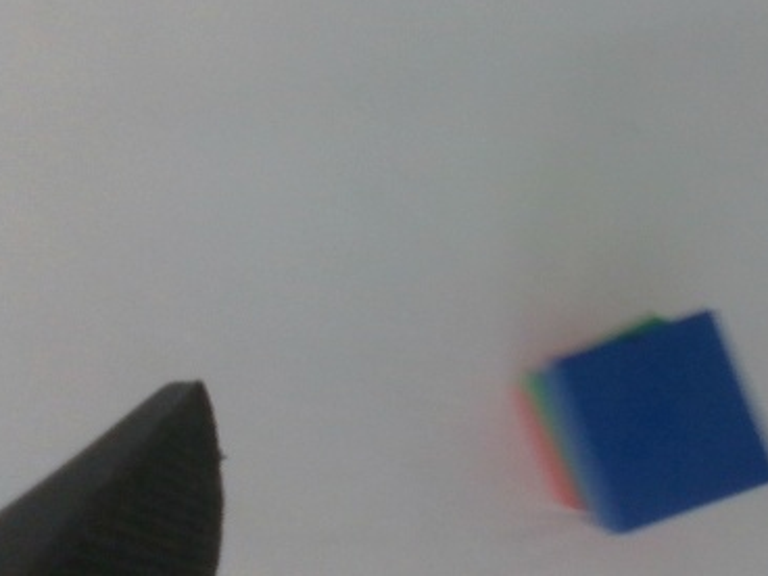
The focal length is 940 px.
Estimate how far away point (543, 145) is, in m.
0.439
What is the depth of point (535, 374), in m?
0.411
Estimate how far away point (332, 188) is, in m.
0.427
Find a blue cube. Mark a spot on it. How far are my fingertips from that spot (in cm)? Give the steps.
Where the fingertips would meet: pixel (518, 446), depth ~ 11.9 cm
Blue cube: pixel (664, 420), depth ~ 26.9 cm
Forward = object depth - fingertip depth = 26.9 - 11.9 = 15.0 cm
Right of the fingertips ~ 4.7 cm
Down from the fingertips ~ 3.2 cm
Distance = sqrt(forward**2 + right**2 + down**2) = sqrt(15.0**2 + 4.7**2 + 3.2**2) = 16.0 cm
